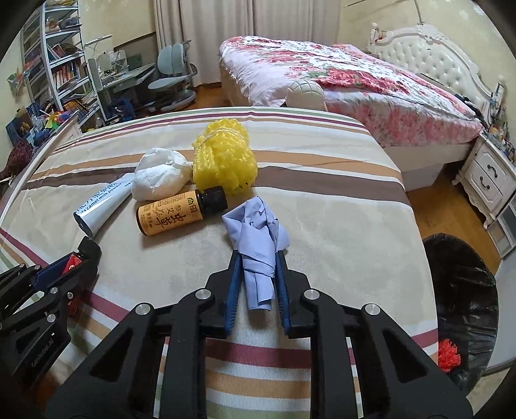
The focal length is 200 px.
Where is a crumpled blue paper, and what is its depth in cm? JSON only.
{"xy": [258, 232], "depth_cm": 11.8}
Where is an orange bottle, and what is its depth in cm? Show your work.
Position in the image: (176, 211)
Opposite edges: (176, 194), (186, 224)
Size in the image = sqrt((186 - 176)^2 + (224 - 194)^2) = 32 px
Actual size: about 2.3 cm
Depth = focal length * actual size / size in the image = 200 * 2.3 / 32 = 14.4 cm
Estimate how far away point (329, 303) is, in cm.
7.0
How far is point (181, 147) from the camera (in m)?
0.225
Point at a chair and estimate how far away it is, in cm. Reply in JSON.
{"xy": [171, 80], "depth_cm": 165.9}
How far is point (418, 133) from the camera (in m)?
0.598
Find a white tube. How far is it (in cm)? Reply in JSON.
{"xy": [99, 203], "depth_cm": 13.6}
